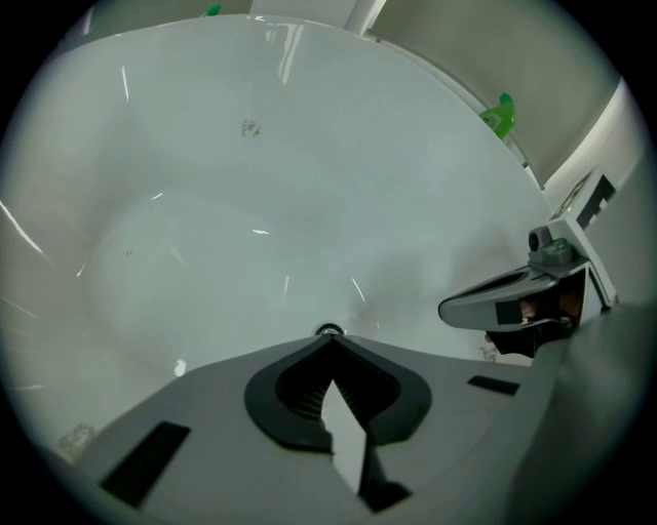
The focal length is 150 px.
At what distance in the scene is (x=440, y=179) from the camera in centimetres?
19.5

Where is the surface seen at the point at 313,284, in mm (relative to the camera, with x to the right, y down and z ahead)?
(-32, 48, 315)

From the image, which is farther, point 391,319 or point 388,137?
point 391,319

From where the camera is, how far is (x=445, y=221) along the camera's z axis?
0.735ft

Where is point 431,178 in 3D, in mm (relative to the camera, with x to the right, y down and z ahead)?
(161, -130, 201)

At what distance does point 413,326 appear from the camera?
11.96 inches

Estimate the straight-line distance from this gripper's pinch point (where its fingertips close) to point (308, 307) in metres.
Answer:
0.212

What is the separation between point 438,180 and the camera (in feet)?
0.648

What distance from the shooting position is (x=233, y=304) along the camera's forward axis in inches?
10.48

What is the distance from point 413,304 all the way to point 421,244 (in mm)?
127

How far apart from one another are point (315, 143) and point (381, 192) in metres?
0.138

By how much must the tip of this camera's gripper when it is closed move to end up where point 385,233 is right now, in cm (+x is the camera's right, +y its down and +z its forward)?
(9.9, -10.6, 17.2)

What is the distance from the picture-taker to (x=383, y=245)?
29.3 cm

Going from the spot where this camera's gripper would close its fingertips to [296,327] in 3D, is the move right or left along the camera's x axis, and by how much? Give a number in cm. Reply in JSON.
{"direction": "left", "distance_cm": 7.5}

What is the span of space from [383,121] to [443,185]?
13.4 centimetres

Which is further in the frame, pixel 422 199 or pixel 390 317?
pixel 390 317

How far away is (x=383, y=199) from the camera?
0.824 ft

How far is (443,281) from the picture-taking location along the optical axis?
0.839ft

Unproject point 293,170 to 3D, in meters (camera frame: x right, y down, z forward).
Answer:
(-0.066, -0.165, 0.255)

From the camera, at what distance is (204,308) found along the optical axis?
0.815ft

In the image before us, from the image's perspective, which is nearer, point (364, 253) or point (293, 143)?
point (293, 143)

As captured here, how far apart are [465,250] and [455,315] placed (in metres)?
0.164

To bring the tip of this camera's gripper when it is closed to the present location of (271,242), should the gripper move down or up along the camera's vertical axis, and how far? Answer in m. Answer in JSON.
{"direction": "up", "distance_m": 0.090}

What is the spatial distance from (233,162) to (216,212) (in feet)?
0.359

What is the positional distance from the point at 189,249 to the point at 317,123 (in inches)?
13.31
